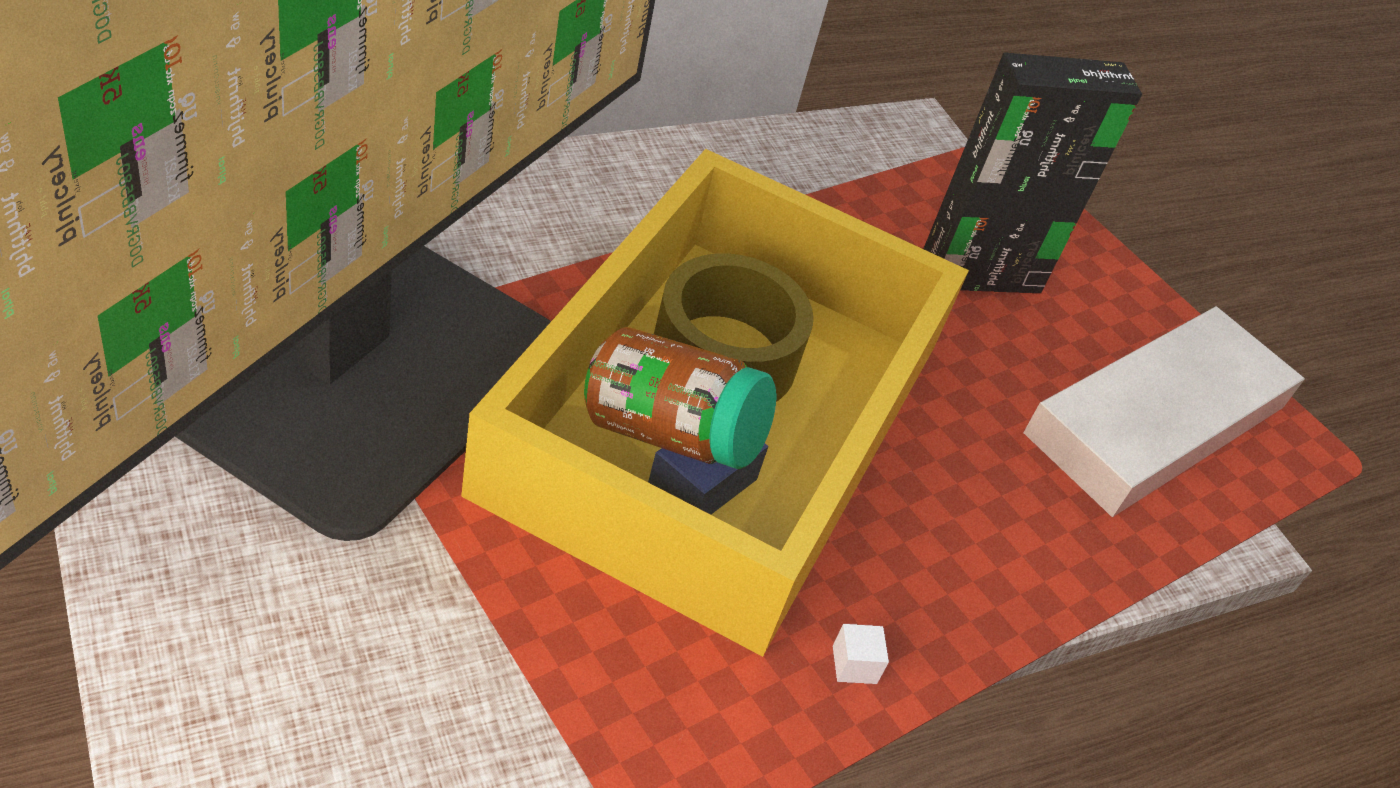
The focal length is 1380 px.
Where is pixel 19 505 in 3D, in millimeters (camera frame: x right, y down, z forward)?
(-307, 50, 624)

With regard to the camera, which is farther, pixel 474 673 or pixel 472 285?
pixel 472 285

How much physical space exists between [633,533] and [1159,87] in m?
2.076

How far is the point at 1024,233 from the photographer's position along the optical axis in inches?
39.06

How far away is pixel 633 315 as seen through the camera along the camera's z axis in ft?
3.061

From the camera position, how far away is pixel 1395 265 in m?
2.293

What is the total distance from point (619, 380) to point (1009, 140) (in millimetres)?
325

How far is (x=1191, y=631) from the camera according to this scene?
5.536 ft

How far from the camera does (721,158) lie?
0.958 meters

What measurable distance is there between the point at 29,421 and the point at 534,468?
26.1 cm

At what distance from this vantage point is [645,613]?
785mm

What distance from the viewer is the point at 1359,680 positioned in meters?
1.685

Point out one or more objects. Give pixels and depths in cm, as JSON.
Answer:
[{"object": "jar", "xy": [680, 398], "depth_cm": 78.4}, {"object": "box", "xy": [1161, 409], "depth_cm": 93.3}]

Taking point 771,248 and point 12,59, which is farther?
point 771,248

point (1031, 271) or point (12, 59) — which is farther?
point (1031, 271)

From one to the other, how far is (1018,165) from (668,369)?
312 millimetres

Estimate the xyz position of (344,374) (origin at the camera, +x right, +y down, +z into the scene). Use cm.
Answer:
(-21.8, -1.2, 84.9)

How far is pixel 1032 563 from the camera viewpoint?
864 millimetres
